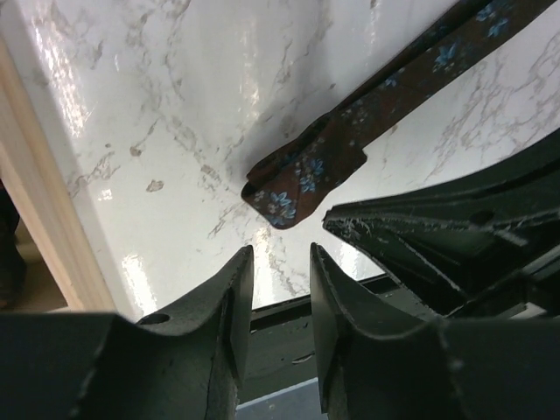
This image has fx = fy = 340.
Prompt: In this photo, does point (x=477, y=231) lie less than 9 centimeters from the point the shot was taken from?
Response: No

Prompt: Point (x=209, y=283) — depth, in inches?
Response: Approximately 4.0 inches

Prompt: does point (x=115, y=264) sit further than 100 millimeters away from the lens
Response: Yes

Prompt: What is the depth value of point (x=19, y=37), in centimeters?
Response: Approximately 15.4 centimeters

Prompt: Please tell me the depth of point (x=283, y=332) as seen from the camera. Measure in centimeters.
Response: Approximately 33.9 centimeters

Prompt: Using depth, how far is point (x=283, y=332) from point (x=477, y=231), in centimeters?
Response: Approximately 23.6 centimeters

